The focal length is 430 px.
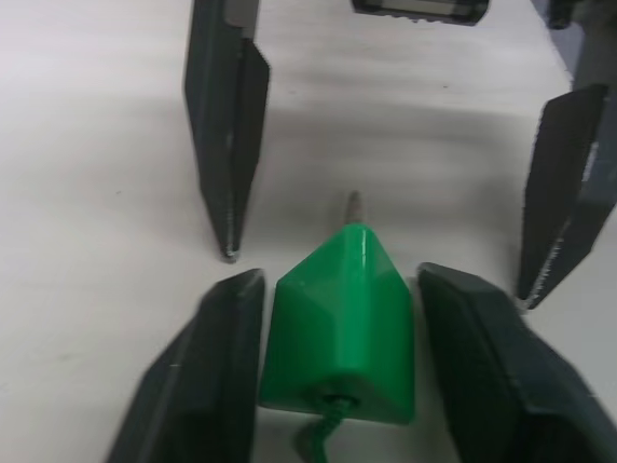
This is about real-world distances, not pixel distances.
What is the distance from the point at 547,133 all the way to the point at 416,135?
0.127 ft

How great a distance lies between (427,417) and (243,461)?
1.57 inches

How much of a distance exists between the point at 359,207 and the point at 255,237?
1.12 inches

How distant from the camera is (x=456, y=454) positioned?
8.0 centimetres

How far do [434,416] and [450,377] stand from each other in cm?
1.4

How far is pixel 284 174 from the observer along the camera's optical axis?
11.8cm

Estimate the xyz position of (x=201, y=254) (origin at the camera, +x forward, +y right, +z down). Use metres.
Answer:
(0.103, -0.026, 0.006)

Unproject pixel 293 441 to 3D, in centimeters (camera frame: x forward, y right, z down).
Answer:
(8.2, -0.3, 4.1)

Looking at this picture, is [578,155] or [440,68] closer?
[578,155]

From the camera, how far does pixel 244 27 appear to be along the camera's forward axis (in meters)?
0.091

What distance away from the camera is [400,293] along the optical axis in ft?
0.290

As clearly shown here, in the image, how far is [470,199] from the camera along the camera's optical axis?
11.5 cm

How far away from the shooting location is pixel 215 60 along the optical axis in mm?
89

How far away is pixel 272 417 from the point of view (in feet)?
0.281

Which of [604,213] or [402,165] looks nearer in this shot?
[604,213]

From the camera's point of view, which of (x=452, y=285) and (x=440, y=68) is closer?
(x=452, y=285)

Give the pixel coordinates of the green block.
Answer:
(341, 324)

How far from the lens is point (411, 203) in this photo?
11.4cm
